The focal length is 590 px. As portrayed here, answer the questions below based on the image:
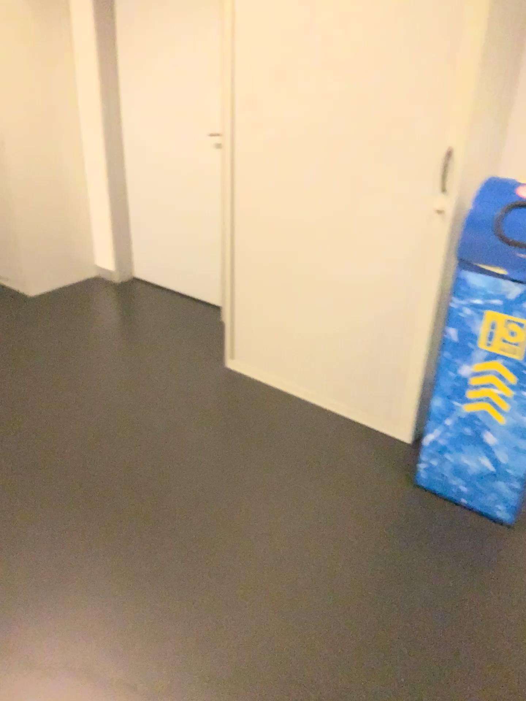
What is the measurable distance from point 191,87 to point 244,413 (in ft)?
5.90

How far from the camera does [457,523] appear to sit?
2.03m

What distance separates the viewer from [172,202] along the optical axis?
3545 mm

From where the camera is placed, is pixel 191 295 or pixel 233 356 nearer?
pixel 233 356

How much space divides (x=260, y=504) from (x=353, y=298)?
0.88 metres

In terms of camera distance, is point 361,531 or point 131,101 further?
point 131,101

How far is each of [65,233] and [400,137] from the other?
244 cm

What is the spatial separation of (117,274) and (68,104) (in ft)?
3.55

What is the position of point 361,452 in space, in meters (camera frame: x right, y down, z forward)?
(0.40, 0.44, 2.36)

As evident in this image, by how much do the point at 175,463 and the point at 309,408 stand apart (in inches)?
26.9

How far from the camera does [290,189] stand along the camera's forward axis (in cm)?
235

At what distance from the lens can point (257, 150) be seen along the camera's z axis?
7.80 ft

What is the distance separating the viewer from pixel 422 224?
6.76 feet

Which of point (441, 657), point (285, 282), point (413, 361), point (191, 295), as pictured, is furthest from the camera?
point (191, 295)

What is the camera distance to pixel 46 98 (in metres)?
3.34

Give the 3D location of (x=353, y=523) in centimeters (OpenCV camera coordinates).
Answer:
(31, 61, 200)

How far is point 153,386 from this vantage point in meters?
2.75

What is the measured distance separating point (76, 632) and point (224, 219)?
66.5 inches

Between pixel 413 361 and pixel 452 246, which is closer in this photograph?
pixel 452 246

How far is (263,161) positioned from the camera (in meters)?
2.38

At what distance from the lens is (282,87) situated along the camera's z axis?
221cm

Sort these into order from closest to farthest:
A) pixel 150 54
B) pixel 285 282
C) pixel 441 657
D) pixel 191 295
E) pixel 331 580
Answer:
1. pixel 441 657
2. pixel 331 580
3. pixel 285 282
4. pixel 150 54
5. pixel 191 295

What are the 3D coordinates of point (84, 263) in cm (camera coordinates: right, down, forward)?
(-118, -53, 393)
